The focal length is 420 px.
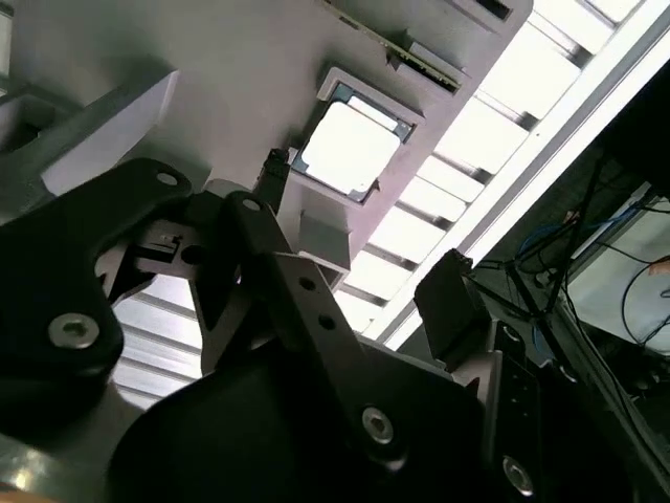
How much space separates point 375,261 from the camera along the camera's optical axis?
0.973ft

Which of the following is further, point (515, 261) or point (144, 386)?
point (515, 261)

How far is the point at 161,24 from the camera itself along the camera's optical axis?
0.20 m

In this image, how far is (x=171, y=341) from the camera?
0.34 m

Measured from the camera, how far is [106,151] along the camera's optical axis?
0.523 ft

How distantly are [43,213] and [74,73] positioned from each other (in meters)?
0.18

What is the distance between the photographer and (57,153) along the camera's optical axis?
124 mm

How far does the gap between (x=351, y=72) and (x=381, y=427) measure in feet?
0.62

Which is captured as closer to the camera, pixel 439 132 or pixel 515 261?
pixel 439 132

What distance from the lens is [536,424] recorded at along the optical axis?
0.08 metres

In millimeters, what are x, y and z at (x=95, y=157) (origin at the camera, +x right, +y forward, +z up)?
(-87, 151, 34)

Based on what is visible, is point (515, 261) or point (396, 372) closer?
point (396, 372)

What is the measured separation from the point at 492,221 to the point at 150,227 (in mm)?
237

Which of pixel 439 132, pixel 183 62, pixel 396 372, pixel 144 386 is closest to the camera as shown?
pixel 396 372

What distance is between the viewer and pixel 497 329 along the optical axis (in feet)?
0.39

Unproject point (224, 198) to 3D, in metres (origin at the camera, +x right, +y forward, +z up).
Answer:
(-0.029, 0.113, 0.014)

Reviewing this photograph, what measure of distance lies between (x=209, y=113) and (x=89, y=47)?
65mm

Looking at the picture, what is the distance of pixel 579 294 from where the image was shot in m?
1.26

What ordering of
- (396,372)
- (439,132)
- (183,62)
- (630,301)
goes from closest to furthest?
(396,372), (183,62), (439,132), (630,301)

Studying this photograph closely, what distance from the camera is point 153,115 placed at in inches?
8.33

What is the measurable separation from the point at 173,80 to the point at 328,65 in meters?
0.08

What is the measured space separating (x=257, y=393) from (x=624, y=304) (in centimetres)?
154.8

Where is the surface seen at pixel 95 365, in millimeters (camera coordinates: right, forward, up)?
(-33, 58, -16)
